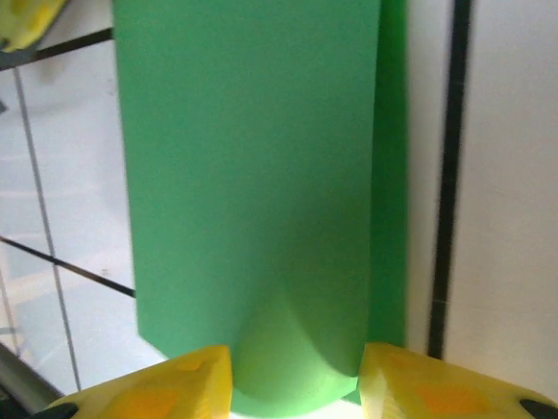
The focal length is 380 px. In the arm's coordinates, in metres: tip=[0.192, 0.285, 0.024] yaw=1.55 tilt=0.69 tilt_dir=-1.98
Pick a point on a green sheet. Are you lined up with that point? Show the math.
Green sheet: at (249, 86)
Where the gripper would land if lowered vertically: (327, 338)
Gap right in the picture ≈ -0.022 m
Gap up in the picture ≈ 0.068 m
Picture right, in the arm's axes = (cos(yaw), sin(yaw)) = (cos(1.55), sin(1.55)) = (0.021, 1.000)
Picture up, in the arm's axes = (-sin(yaw), cos(yaw)) = (-1.000, 0.021)
Move = gap right · picture right + gap up · picture up = -0.022 · (0.021, 1.000) + 0.068 · (-1.000, 0.021) = (-0.068, -0.021) m
New position = tip + move = (0.192, 0.285) + (-0.068, -0.021) = (0.124, 0.264) m
Distance to move = √((-0.068)² + (-0.021)²) = 0.071 m
Lined up (within 0.02 m)? 0.071 ≥ 0.02, so no
